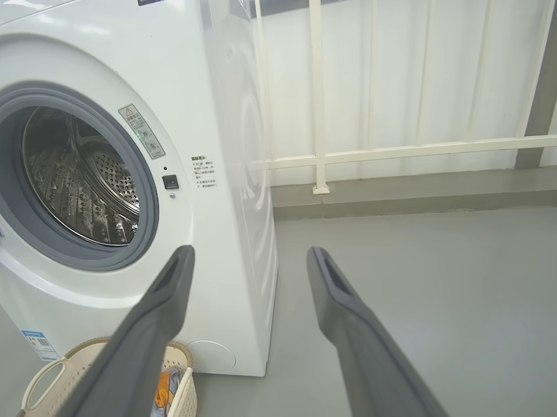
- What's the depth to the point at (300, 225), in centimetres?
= 116.2
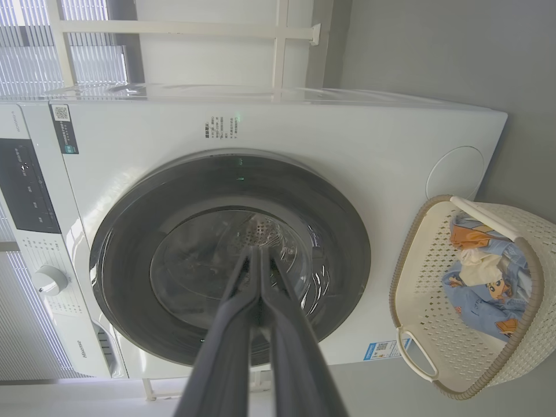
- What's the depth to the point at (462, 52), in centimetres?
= 56.9
